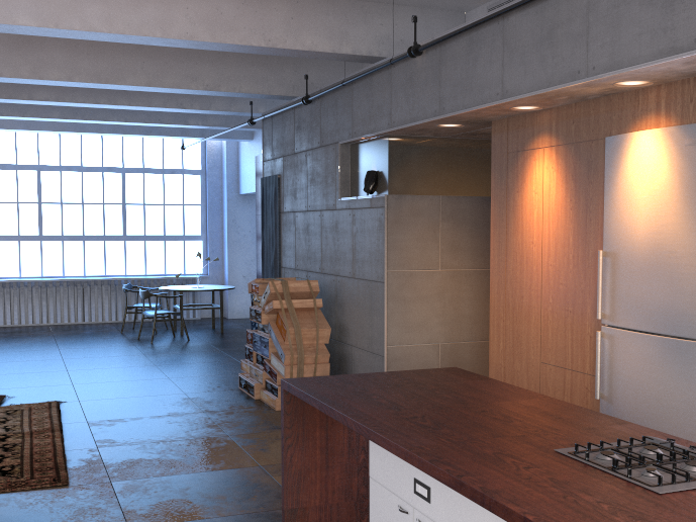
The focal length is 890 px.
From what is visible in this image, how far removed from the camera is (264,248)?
40.1ft

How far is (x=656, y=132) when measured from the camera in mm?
5316

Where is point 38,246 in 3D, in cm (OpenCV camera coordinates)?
(-584, -26, 1749)

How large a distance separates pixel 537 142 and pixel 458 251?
2.04 m

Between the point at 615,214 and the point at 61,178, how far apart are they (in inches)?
548

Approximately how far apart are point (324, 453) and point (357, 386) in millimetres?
592

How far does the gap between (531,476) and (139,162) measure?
1593 cm

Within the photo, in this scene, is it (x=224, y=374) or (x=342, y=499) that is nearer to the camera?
(x=342, y=499)

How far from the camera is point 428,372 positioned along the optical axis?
5396 millimetres

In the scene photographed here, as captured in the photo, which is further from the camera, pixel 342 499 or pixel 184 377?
pixel 184 377

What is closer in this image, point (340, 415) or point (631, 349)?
point (340, 415)

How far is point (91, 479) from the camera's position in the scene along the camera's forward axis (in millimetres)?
6644

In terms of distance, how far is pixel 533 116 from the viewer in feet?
22.1

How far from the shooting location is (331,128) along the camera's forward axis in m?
9.62

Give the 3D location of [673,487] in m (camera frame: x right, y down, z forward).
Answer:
(1.10, 0.76, 2.92)

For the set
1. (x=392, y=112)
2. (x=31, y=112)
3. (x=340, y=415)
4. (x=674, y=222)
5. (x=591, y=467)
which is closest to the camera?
(x=591, y=467)

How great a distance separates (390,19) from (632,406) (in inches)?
186

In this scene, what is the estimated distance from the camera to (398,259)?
8.31 m

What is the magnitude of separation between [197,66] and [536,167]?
5529 mm

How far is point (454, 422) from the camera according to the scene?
4004 millimetres

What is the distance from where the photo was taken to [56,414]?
884 cm

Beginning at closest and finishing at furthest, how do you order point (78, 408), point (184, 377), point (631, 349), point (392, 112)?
point (631, 349), point (392, 112), point (78, 408), point (184, 377)

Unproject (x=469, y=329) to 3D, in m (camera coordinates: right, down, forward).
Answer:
(1.17, 0.66, 8.59)
